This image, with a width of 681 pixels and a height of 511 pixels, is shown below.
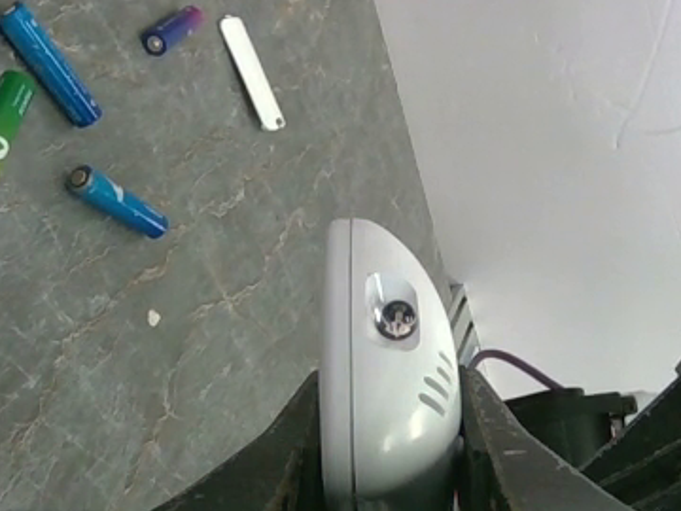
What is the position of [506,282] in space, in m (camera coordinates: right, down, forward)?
(0.175, 0.029, 0.770)

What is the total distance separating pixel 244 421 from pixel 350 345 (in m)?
0.237

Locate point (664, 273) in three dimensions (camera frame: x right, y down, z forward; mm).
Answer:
(327, 18, 722)

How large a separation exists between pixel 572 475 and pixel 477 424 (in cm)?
2.3

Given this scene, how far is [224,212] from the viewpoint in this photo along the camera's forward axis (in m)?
0.354

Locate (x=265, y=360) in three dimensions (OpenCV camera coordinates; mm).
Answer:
(-36, 51, 361)

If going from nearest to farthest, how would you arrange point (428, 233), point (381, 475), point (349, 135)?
point (381, 475) < point (349, 135) < point (428, 233)

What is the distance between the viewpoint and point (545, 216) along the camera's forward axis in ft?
2.419

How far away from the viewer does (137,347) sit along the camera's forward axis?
0.276 m

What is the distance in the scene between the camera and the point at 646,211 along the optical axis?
709 mm

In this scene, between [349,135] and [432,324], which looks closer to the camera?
[432,324]

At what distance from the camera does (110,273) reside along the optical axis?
0.890 feet

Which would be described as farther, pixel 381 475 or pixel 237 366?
pixel 237 366

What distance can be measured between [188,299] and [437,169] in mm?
481

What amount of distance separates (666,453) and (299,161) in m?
0.321

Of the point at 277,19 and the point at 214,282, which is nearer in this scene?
the point at 214,282

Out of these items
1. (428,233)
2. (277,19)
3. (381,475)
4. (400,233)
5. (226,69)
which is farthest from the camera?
(428,233)

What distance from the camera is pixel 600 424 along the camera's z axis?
0.432m

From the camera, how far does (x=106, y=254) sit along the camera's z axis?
0.271 m

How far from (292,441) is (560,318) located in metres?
0.704

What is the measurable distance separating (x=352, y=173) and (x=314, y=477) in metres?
0.444

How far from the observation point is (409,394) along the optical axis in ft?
0.349

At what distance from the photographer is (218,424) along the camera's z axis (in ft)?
1.027
